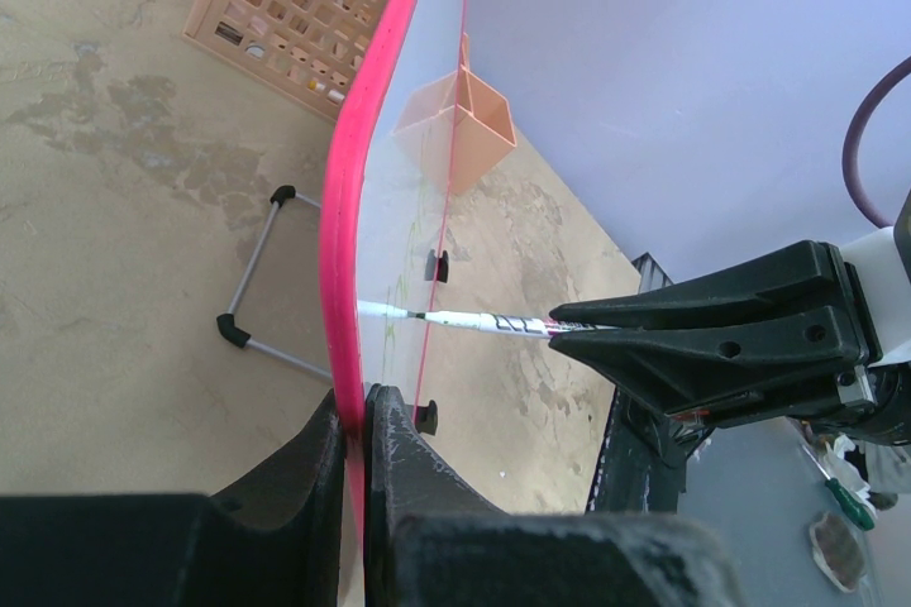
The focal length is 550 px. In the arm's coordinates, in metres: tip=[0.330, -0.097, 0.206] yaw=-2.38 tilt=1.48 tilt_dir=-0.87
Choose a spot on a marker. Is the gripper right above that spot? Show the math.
Marker: pixel (520, 328)
Going straight down, the gripper lands at: (164, 542)
Error right in the picture ~ 0.119 m
Error up in the picture ~ 0.095 m
Picture right, in the arm's axes = (cos(yaw), sin(yaw)) = (cos(-2.38), sin(-2.38)) = (-0.724, -0.690)
Picture up, in the arm's axes = (-sin(yaw), cos(yaw)) = (0.690, -0.724)
Move = error right * picture right + error up * picture up = 0.119 * (-0.724, -0.690) + 0.095 * (0.690, -0.724) = (-0.021, -0.151) m
Target = tip + move = (0.330, -0.097) + (-0.021, -0.151) = (0.309, -0.248) m
Length of the move = sqrt((-0.021)**2 + (-0.151)**2) = 0.152 m
Lined up (within 0.02 m)? 0.152 >= 0.02, so no
